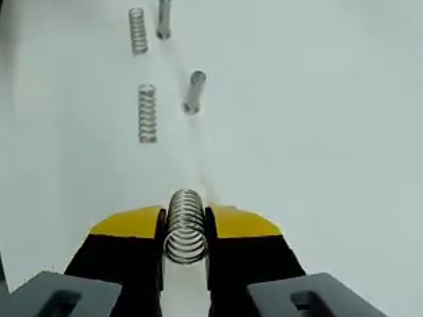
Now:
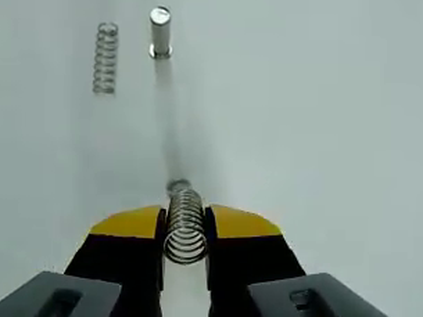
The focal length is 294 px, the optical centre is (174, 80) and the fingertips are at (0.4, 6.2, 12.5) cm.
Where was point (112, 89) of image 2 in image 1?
[155, 139]
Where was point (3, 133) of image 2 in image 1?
[56, 179]
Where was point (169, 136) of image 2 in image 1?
[204, 176]
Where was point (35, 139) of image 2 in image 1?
[87, 183]
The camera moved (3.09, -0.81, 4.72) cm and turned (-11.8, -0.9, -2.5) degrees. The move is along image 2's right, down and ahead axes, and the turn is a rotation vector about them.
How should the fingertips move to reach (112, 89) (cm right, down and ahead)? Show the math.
Same point in image 1: (155, 139)
Lens distortion: small
Corrected for the turn = (155, 139) rotated by (11.8, 0.9, 2.5) degrees = (159, 77)
Shift in x = 159 − 112 = 47 px
Pixels from centre = 159 − 174 = -15 px
Depth = (focal length × move right − pixels from centre × move ahead) ÷ shift = (294 × 3.09 − (-15) × 4.72) ÷ 47 = (908.46 − (-70.8)) ÷ 47 = 979.26 ÷ 47 = 20.8 cm
Right of the camera = (x − centre x) × depth ÷ focal length = (112 − 174) × 20.8 ÷ 294 = -4.4 cm
Down from the camera = (y − centre y) × depth ÷ focal length = (89 − 80) × 20.8 ÷ 294 = 0.6 cm
Offset = (right, down, depth) − fingertips = (-4.4, 0.6, 20.8) − (0.4, 6.2, 12.5) = (-4.8, -5.6, 8.3) cm
Would closing now pinch that exact spot? no
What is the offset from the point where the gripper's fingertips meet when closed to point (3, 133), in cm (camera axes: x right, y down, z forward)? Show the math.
Same point in image 1: (56, 179)
Lens distortion: too large to triangulate
Depth ≈ 19.8 cm
Right of the camera ≈ -13.3 cm
Down from the camera ≈ 4.1 cm
Offset = (right, down, depth) − fingertips = (-13.3, 4.1, 19.8) − (0.4, 6.2, 12.5) = (-13.7, -2.1, 7.3) cm
Would closing now pinch that exact spot? no
